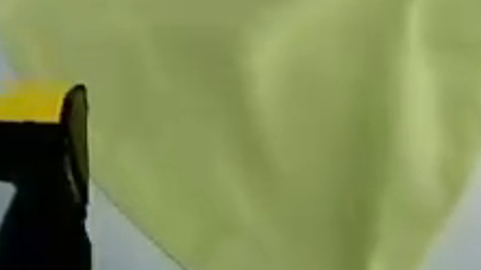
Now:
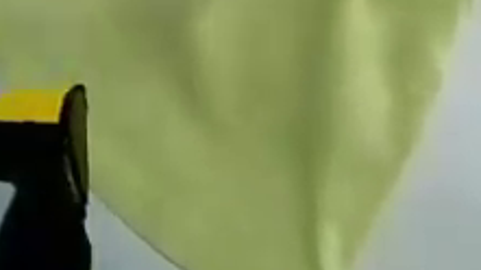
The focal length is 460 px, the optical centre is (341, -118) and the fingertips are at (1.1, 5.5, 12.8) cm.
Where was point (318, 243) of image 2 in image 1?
out of view
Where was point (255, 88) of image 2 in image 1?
[305, 120]
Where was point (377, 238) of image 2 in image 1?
out of view
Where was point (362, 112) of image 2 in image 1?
[414, 152]
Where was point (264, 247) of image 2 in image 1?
out of view
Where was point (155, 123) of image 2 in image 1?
[199, 149]
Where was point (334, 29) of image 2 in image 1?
[386, 63]
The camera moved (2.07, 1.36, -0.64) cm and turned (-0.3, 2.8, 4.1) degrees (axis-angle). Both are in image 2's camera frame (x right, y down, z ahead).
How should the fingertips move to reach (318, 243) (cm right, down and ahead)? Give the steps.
Match in image 1: out of view, so can't triangulate
Depth: about 13.3 cm
Right of the camera: about -0.8 cm
Down from the camera: about 13.5 cm
From the fingertips = (right, down, depth) - fingertips = (-0.8, 13.5, 13.3) - (1.1, 5.5, 12.8) = (-1.9, 8.0, 0.5) cm
Is that point where the fingertips would close? no
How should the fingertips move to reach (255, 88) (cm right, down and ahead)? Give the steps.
Match in image 1: (305, 120)
Lens distortion: too large to triangulate
Depth: about 18.3 cm
Right of the camera: about -3.7 cm
Down from the camera: about 8.9 cm
From the fingertips = (right, down, depth) - fingertips = (-3.7, 8.9, 18.3) - (1.1, 5.5, 12.8) = (-4.8, 3.4, 5.5) cm
Is that point where the fingertips would close? no
